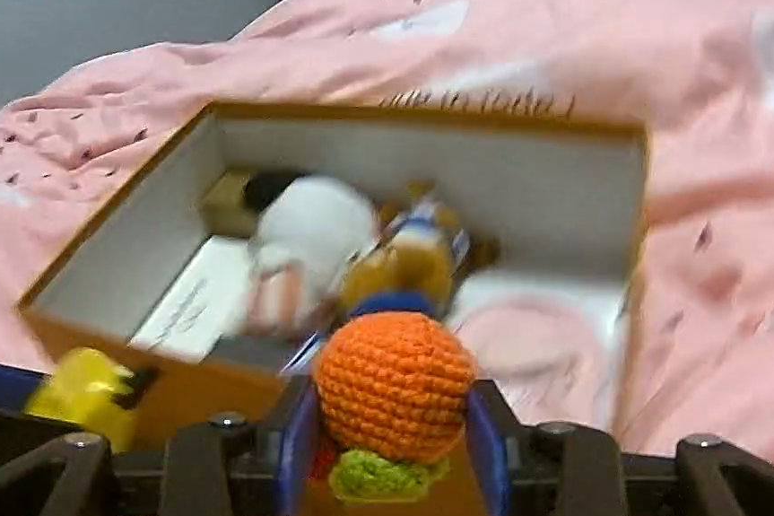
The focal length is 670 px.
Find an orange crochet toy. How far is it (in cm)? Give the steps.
Location: (394, 379)
Opposite edges: (394, 312), (394, 499)
Apparent span = 499 − 312 = 187 px
Actual span ≈ 3.9 cm
Depth = focal length × actual span ÷ apparent span = 670 × 3.9 ÷ 187 = 14.0 cm
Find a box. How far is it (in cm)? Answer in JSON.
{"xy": [558, 188], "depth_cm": 40.7}
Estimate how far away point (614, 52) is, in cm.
51.9
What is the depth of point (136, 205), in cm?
40.4
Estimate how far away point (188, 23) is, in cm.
190.2
